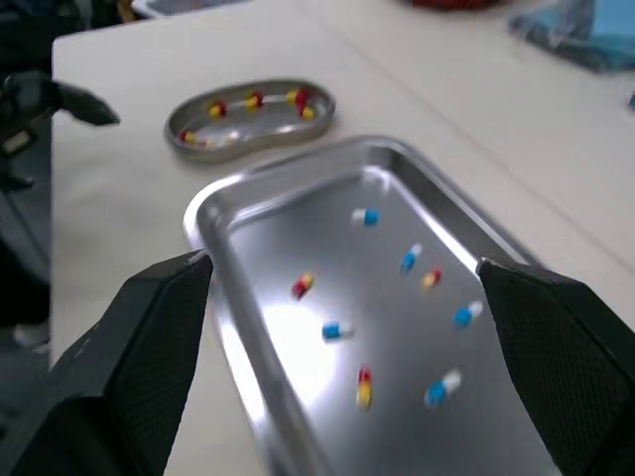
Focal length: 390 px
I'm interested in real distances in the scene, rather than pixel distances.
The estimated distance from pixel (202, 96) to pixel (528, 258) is 14.6 inches.
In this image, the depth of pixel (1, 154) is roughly 11.5 inches.
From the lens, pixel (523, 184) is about 13.6 inches away.
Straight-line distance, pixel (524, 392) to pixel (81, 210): 14.6 inches.
